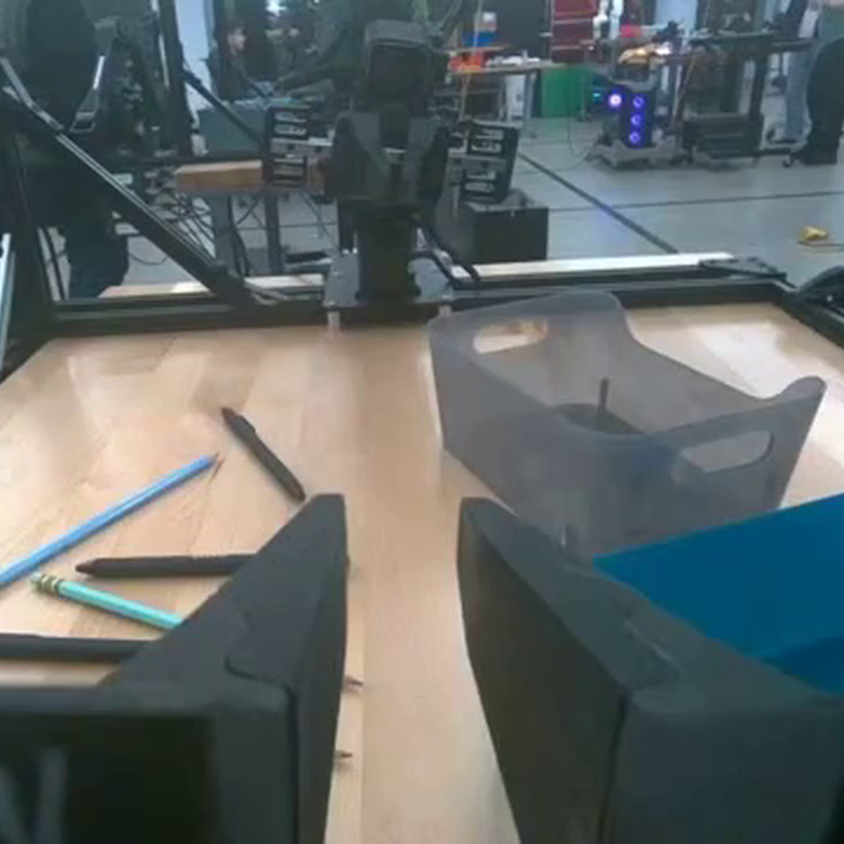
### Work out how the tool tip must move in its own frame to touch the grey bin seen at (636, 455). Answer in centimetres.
12.6 centimetres to the right, 7.8 centimetres down and 21.2 centimetres forward.

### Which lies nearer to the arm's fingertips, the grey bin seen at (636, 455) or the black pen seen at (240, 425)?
The grey bin.

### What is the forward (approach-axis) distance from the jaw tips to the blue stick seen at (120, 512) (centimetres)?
About 30.5 centimetres.

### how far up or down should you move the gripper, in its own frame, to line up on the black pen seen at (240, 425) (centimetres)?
14.0 centimetres down.

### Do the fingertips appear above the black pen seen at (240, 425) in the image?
No.

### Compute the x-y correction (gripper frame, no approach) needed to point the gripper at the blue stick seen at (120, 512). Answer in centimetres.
13.2 centimetres to the left and 15.5 centimetres down.

